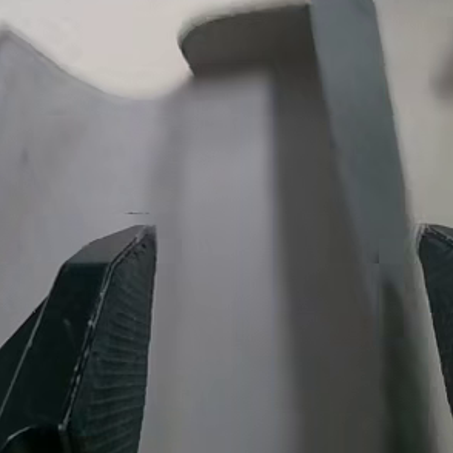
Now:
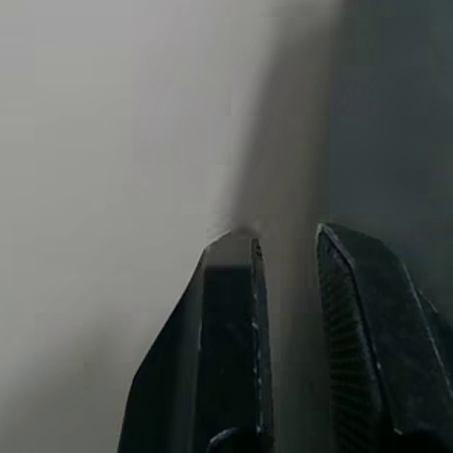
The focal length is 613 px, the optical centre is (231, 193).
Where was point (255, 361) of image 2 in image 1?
on the gripper
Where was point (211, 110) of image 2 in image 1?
[189, 174]
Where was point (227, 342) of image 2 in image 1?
on the gripper
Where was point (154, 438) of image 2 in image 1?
on the gripper
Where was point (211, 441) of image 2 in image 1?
on the gripper
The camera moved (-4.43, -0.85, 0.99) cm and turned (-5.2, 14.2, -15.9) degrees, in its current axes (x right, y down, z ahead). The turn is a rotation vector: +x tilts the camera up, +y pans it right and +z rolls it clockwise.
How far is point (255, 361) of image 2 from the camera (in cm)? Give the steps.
Same point in image 1: it moves with the camera, so can't triangulate
Depth ≈ 6.5 cm
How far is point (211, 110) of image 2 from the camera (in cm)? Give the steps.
Same point in image 1: (189, 174)
Lens distortion: small
Corrected for the turn = (189, 174) rotated by (5.2, -14.2, 15.9) degrees = (47, 83)
Disparity in x = 47 - 211 = -164 px
Pixels from centre = 47 - 231 = -184 px
Depth = (focal length * move right - pixels from centre * move ahead) / disparity = (613 * (-4.43) - (-184) * 0.99) / (-164) = (-2715.59 - (-182.16)) / (-164) = -2533.43 / (-164) = 15.4 cm
